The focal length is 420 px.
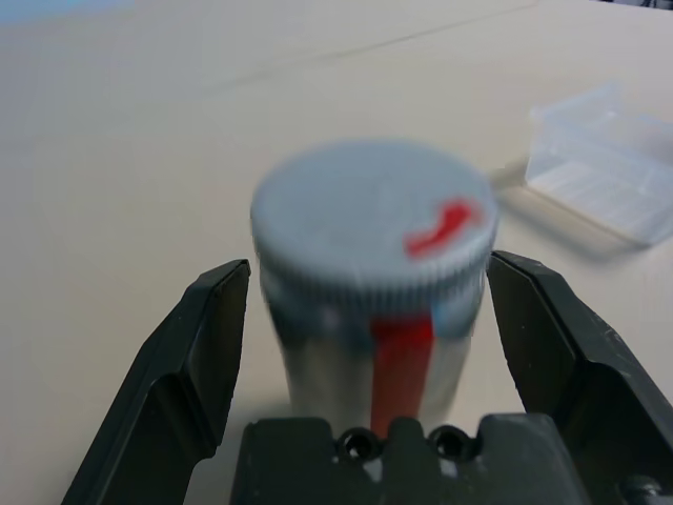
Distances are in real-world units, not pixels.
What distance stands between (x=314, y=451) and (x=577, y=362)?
0.171ft

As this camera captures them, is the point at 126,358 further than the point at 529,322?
Yes

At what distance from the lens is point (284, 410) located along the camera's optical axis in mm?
171

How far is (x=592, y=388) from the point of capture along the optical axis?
7.7 cm

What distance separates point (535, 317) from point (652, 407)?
31 millimetres

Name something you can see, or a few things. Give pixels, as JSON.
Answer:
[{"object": "bottle", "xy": [373, 262]}]

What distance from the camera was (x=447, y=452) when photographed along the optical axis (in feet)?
0.205

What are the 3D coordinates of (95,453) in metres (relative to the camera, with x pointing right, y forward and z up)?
(-0.038, 0.064, -0.031)

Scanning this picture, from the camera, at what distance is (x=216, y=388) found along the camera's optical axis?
9.1cm

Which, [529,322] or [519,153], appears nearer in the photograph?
[529,322]

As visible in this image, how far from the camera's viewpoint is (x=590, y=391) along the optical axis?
3.05 inches

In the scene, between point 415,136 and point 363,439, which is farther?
point 415,136

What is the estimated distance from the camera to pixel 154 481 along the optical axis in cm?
7.3

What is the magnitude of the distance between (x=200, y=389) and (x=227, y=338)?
0.066ft

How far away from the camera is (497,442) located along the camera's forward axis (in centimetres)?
6.0

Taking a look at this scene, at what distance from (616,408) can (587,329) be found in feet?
0.052

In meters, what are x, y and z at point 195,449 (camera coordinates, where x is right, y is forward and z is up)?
(-0.030, 0.086, -0.041)

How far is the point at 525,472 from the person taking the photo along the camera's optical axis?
5.6 cm
